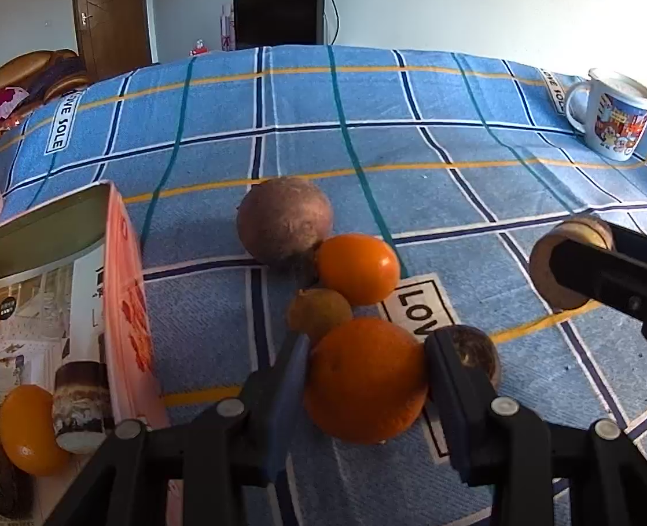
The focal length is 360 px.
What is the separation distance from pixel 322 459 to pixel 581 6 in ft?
4.196

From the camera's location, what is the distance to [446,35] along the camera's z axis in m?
1.072

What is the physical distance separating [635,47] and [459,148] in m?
1.004

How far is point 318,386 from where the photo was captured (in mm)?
112

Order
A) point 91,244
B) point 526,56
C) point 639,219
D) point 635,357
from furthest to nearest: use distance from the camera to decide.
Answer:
point 526,56 > point 639,219 > point 91,244 > point 635,357

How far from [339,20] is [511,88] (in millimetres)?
1393

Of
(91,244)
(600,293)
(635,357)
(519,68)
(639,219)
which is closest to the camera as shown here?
(600,293)

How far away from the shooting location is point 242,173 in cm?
26.3

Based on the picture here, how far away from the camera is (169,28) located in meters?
2.822

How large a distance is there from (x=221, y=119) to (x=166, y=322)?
216mm

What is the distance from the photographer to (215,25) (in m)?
2.191

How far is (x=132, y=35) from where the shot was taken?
3.018m

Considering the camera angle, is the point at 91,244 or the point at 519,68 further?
the point at 519,68

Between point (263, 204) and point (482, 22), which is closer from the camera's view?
point (263, 204)

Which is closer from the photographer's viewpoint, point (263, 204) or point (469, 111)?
point (263, 204)

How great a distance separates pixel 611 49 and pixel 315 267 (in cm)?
119.3

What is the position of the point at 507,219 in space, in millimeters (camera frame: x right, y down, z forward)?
(127, -30, 221)

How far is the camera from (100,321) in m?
0.162

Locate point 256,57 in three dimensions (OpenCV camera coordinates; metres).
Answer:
(-0.079, -0.219, 0.332)

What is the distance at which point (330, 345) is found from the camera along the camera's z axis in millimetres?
118

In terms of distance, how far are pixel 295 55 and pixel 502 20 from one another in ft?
3.374

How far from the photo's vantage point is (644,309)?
7.3 cm

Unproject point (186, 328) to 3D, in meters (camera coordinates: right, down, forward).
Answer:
(-0.069, 0.032, 0.166)
